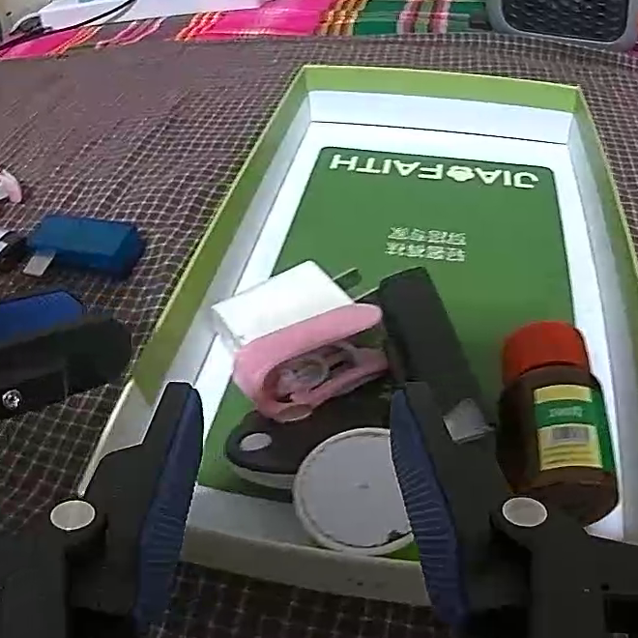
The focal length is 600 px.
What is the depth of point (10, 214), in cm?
30.1
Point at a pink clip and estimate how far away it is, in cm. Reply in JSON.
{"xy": [307, 362], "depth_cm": 17.2}
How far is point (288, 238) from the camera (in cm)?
25.0
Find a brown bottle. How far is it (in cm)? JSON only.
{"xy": [555, 437], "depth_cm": 13.2}
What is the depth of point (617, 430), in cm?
16.0
